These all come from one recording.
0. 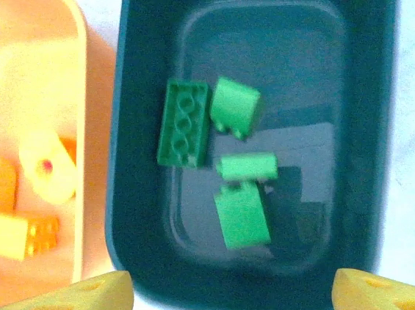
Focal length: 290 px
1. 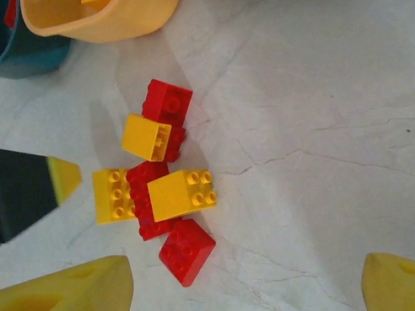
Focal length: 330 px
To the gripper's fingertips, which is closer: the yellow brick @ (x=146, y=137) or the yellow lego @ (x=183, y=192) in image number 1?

The yellow lego.

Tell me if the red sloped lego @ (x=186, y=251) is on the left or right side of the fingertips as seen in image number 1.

Left.

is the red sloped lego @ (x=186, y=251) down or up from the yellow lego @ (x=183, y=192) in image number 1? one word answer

Down.

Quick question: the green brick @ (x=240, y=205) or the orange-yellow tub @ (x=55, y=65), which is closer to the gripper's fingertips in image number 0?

The green brick.

